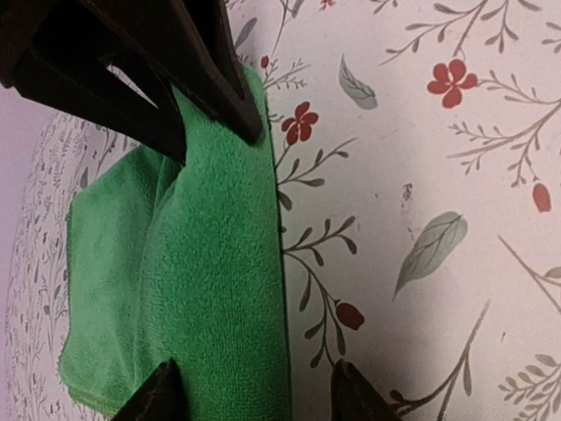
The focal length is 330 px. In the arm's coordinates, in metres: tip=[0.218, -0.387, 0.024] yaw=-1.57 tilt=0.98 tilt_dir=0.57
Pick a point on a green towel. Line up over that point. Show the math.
Green towel: at (174, 267)
Going straight down, the gripper lands at: (256, 378)
Offset right in the picture ≈ -0.015 m
Offset up in the picture ≈ 0.034 m
Picture right, in the arm's axes = (cos(yaw), sin(yaw)) = (cos(-1.57), sin(-1.57)) = (0.001, -1.000)
Picture up, in the arm's axes = (-sin(yaw), cos(yaw)) = (1.000, 0.001)
Move = offset right * picture right + offset up * picture up = -0.015 * (0.001, -1.000) + 0.034 * (1.000, 0.001) = (0.034, 0.015) m
Target = tip + move = (0.218, -0.387) + (0.034, 0.015) = (0.252, -0.372) m
Distance to move = sqrt(0.034^2 + 0.015^2) = 0.037 m
Lined up before moving (within 0.02 m)? 0.037 >= 0.02, so no
